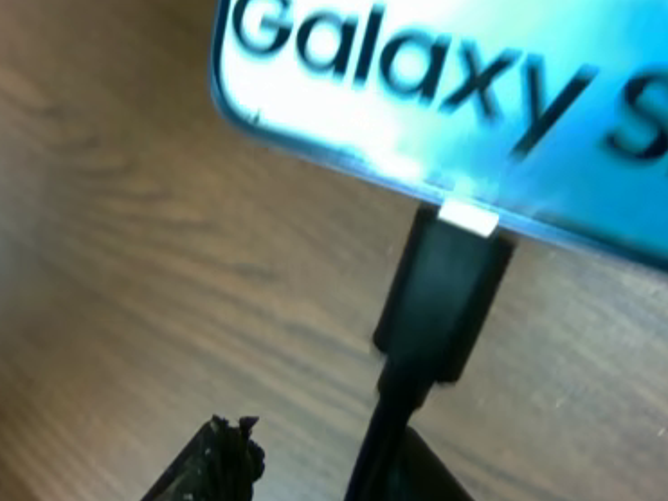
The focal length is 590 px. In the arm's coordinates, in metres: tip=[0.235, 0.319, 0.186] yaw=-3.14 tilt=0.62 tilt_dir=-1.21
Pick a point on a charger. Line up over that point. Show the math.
Charger: at (443, 285)
Spot straight below the gripper: (420, 368)
Gap right in the picture ≈ 0.021 m
Gap up in the picture ≈ 0.026 m
Picture right, in the arm's axes = (cos(yaw), sin(yaw)) = (cos(-3.14), sin(-3.14)) = (-1.000, -0.002)
Picture up, in the arm's axes = (-sin(yaw), cos(yaw)) = (0.002, -1.000)
Move = gap right * picture right + gap up * picture up = 0.021 * (-1.000, -0.002) + 0.026 * (0.002, -1.000) = (-0.021, -0.026) m
Goal = tip + move = (0.235, 0.319) + (-0.021, -0.026) = (0.214, 0.293) m
Length of the move = sqrt((-0.021)^2 + (-0.026)^2) = 0.033 m
Already lined up (within 0.02 m)? 0.033 >= 0.02, so no
